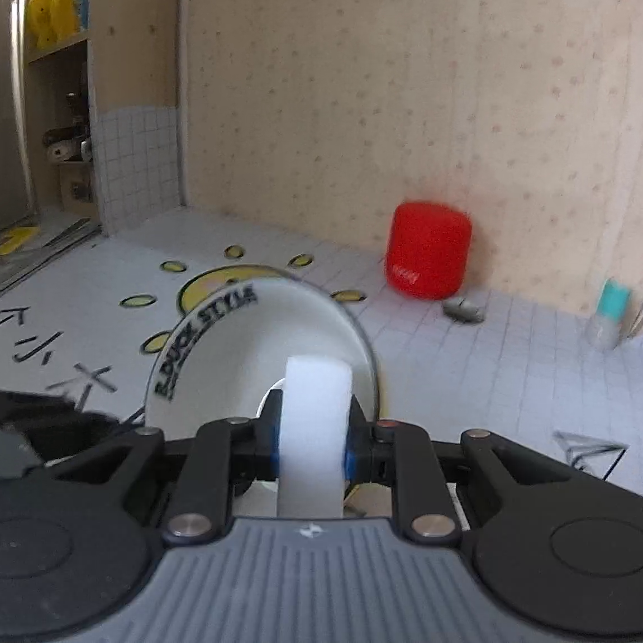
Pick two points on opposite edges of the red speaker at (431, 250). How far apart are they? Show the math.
Actual size ≈ 7.6 cm
Edge pixels: (388, 243), (467, 257)
Apparent size = sqrt((467 - 388)^2 + (257 - 243)^2) = 80 px
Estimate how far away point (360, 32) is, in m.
0.352
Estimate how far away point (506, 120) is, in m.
0.330
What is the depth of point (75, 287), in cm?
37.4
